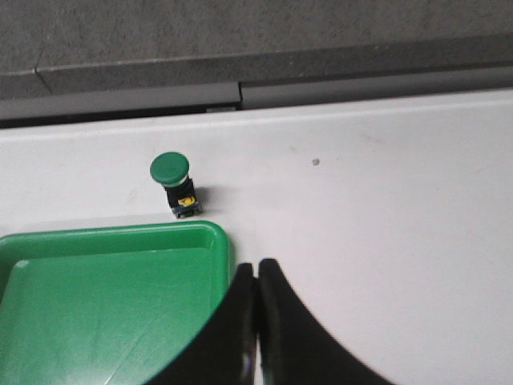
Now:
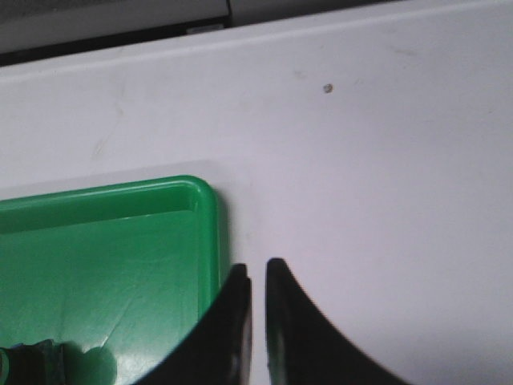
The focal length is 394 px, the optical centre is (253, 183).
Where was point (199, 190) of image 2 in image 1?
[215, 233]
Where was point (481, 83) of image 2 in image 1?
[428, 167]
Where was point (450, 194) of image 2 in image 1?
[404, 247]
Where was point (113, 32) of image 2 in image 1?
[149, 106]
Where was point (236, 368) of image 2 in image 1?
on the gripper
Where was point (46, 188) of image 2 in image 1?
[87, 224]
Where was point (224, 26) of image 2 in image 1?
[235, 109]
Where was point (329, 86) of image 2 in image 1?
[317, 160]
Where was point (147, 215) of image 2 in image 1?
[171, 250]
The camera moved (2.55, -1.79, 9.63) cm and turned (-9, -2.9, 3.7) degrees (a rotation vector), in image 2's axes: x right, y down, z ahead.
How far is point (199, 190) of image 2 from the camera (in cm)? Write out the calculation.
Match in image 1: (215, 233)
Lens distortion: small
Without the rotation = (215, 233) rotated by (9, 2.9, -3.7) degrees = (237, 172)
Disparity in x = 237 - 199 = 38 px
Pixels from centre = 237 - 253 = -16 px
Depth = (focal length * move right - pixels from centre * move ahead) / disparity = (394 * 2.55 - (-16) * 9.63) / 38 = (1004.7 - (-154.08)) / 38 = 1158.78 / 38 = 30.5 cm
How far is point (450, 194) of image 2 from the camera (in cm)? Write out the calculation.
Match in image 1: (404, 247)
Lens distortion: small
Without the rotation = (404, 247) rotated by (9, 2.9, -3.7) degrees = (427, 175)
Disparity in x = 427 - 450 = -23 px
Pixels from centre = 427 - 253 = 174 px
Depth = (focal length * move right - pixels from centre * move ahead) / disparity = (394 * 2.55 - 174 * 9.63) / (-23) = (1004.7 - 1675.62) / (-23) = -670.92 / (-23) = 29.2 cm
